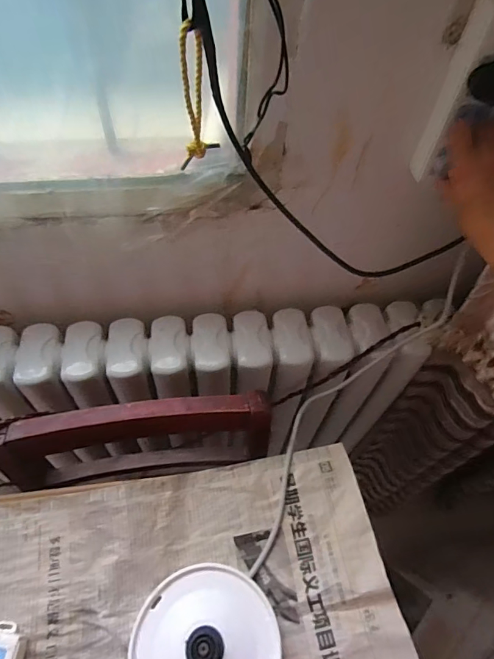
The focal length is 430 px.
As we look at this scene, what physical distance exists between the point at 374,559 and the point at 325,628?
8.4 cm

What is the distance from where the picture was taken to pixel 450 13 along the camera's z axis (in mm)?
361

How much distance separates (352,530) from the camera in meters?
0.48

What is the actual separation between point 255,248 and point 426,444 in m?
0.51

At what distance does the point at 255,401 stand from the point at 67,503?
245 mm

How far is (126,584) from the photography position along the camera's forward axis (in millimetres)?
463

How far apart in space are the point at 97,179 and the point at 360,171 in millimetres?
293

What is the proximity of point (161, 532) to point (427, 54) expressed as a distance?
556 millimetres

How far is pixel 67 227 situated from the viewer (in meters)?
0.50

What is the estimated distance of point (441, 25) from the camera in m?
0.37

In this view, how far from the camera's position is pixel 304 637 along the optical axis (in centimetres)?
43.3

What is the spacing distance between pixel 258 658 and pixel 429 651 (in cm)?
79.8

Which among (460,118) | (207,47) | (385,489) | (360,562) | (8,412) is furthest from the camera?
(385,489)

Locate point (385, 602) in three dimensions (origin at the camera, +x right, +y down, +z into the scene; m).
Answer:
(0.141, 0.279, 0.436)

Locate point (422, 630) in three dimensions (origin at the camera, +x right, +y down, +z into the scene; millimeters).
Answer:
(409, 702, 993)

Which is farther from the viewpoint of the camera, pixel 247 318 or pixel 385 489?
pixel 385 489

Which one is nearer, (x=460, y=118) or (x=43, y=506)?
(x=460, y=118)

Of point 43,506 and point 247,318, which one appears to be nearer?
point 43,506

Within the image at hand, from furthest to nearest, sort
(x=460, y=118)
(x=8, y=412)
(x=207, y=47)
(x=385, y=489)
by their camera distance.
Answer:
(x=385, y=489) > (x=8, y=412) > (x=460, y=118) > (x=207, y=47)

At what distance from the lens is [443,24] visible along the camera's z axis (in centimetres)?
36.7

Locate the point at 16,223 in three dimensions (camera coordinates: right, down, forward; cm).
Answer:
(-26.2, -12.1, 48.4)

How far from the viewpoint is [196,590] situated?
45.1 cm

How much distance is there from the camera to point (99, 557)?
18.39 inches
